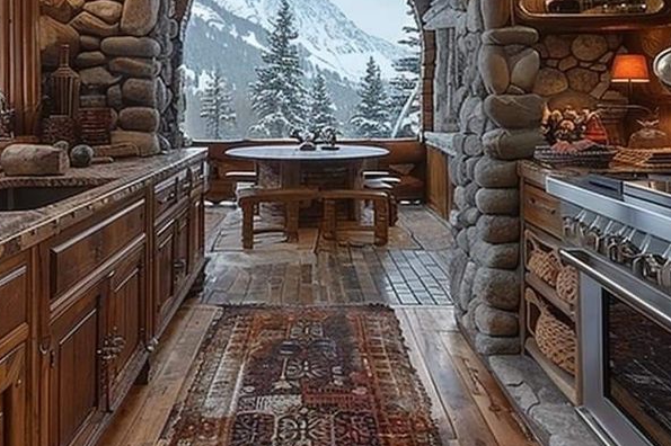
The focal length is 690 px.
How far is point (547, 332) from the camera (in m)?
2.689
